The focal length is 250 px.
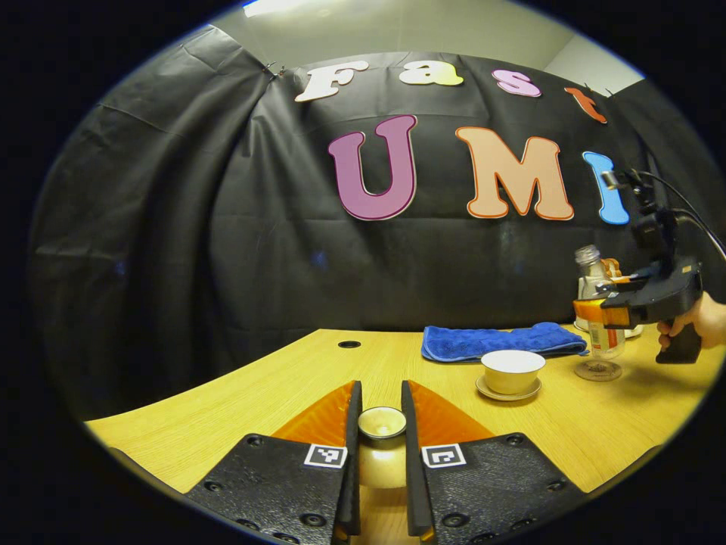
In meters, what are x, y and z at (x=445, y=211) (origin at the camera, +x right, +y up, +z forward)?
(0.212, 0.181, 0.582)

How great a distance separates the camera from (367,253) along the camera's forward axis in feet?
2.135

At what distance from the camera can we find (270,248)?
2.153 ft

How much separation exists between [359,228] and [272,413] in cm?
54.9

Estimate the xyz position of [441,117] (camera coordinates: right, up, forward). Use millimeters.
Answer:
(224, 537, 565)

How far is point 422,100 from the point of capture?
0.580 metres

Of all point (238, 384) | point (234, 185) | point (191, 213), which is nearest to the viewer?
point (238, 384)

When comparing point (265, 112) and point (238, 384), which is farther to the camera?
point (265, 112)

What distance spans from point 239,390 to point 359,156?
66.0 cm

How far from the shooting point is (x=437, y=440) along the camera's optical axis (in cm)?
7.2

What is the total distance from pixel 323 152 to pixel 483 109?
54.3cm

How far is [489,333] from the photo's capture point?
44.3cm

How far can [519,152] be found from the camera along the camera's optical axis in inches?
19.80

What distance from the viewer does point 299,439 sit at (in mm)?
76

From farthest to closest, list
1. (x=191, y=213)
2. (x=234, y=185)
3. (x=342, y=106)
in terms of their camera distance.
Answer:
(x=342, y=106) → (x=234, y=185) → (x=191, y=213)

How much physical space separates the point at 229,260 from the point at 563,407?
0.749 meters

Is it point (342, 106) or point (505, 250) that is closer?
point (505, 250)

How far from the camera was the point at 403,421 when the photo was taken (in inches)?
3.77

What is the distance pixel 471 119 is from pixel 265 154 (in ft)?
2.133

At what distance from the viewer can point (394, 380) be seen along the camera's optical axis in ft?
1.081

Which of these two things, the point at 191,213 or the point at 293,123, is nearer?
the point at 191,213

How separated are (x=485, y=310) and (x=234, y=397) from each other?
0.598 m

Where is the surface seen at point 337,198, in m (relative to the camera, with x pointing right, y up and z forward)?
(-0.076, 0.244, 0.674)
